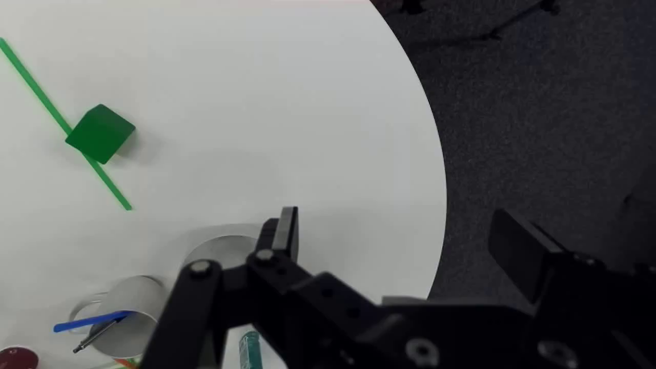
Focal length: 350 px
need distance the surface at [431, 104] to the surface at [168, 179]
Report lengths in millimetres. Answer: About 1148 mm.
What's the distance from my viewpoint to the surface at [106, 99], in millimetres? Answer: About 458 mm.
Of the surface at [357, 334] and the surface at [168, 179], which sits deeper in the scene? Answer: The surface at [168, 179].
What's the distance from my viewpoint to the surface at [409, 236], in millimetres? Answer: About 679 mm.
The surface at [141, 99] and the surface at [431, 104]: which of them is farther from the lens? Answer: The surface at [431, 104].
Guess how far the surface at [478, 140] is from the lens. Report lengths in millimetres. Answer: About 1528 mm.
